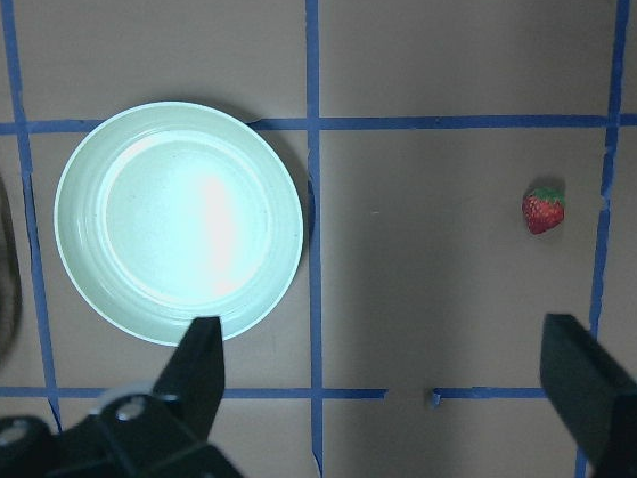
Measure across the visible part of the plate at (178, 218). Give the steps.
Actual size ≈ 19.5 cm
Opposite edges: (55, 235), (299, 208)
Size in pixels = √((299 - 55)² + (235 - 208)²) = 245 px
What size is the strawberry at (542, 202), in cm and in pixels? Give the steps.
Actual size ≈ 3.1 cm
Opposite edges: (537, 188), (551, 227)
Size in pixels = √((551 - 537)² + (227 - 188)²) = 41 px
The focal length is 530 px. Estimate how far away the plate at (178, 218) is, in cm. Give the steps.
Depth = focal length × actual size / size in pixels = 530 × 19.5 / 245 = 42.2 cm
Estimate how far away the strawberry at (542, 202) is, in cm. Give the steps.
Depth = focal length × actual size / size in pixels = 530 × 3.1 / 41 = 40.1 cm
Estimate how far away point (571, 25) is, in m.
0.407
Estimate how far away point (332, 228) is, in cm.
44.1
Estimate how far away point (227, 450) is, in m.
0.484
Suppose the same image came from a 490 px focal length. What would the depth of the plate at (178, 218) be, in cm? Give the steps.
Depth = focal length × actual size / size in pixels = 490 × 19.5 / 245 = 39.0 cm
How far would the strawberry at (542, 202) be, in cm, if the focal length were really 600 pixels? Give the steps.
Depth = focal length × actual size / size in pixels = 600 × 3.1 / 41 = 45.4 cm
